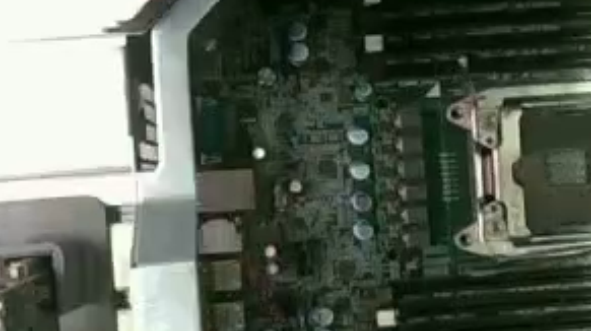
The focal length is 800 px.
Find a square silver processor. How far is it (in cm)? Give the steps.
Location: (569, 175)
Edges: (560, 83), (571, 253)
Span in pixels = sqrt((571 - 560)^2 + (253 - 83)^2) = 170 px
Physical span: about 7.6 cm
Depth = focal length * physical span / span in pixels = 800 * 7.6 / 170 = 35.8 cm
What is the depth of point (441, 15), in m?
0.353
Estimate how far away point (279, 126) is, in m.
0.356
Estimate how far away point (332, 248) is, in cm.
35.7
